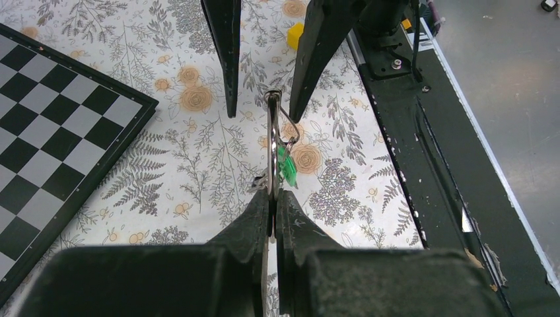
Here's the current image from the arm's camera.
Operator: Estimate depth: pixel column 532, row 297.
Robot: approx. 30.4 centimeters
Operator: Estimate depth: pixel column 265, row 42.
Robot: approx. 42.9 centimeters
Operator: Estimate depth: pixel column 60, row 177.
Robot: approx. 32.7 centimeters
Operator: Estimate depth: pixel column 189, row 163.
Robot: approx. 35.8 centimeters
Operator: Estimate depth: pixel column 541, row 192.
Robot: approx. 34.7 centimeters
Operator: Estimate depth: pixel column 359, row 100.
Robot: approx. 39.5 centimeters
